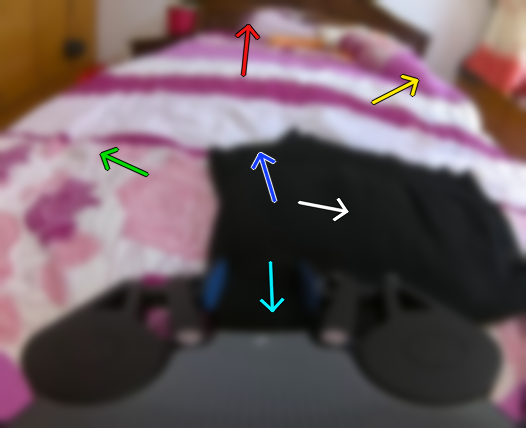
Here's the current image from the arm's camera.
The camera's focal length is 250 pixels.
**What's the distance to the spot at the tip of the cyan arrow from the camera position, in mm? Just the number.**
133

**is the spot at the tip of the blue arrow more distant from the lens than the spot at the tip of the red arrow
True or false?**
False

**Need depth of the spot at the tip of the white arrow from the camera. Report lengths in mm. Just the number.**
199

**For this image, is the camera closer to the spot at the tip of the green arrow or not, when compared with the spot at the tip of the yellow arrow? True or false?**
True

